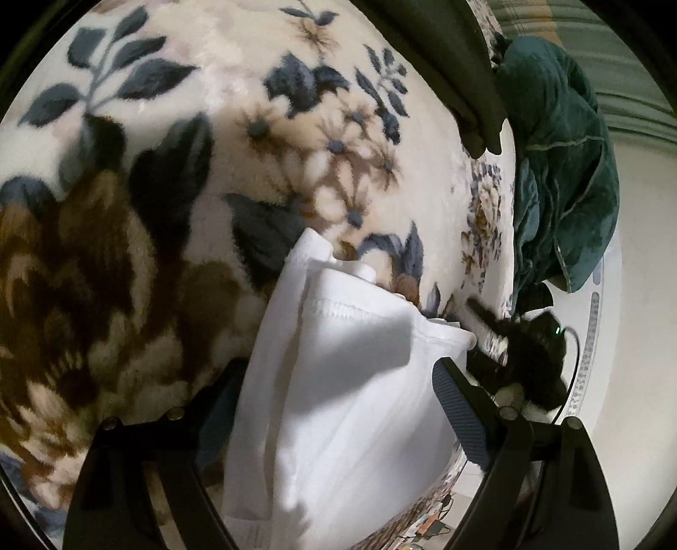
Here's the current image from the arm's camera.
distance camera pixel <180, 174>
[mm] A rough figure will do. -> Roughly 72 mm from the viewpoint.
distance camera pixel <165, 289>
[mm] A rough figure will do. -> Roughly 76 mm from the viewpoint.
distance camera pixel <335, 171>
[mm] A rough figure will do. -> Roughly 123 mm from the viewpoint.
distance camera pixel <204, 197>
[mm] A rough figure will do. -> Roughly 80 mm from the viewpoint.
